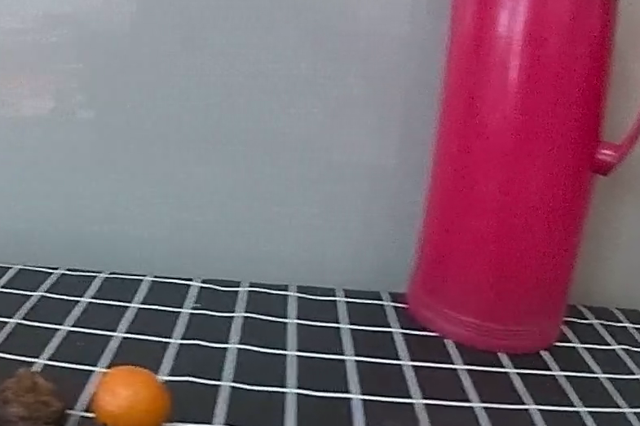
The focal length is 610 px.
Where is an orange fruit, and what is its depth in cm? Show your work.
Pixel: (130, 399)
Endpoints: (99, 381), (163, 424)
Size in the image = sqrt((163 - 99)**2 + (424 - 381)**2) = 77 px
Physical size ~ 3.9 cm
Depth = focal length * physical size / size in the image = 610 * 3.9 / 77 = 30.9 cm
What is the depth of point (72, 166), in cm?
51.6
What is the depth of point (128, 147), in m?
0.508
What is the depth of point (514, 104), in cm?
37.8
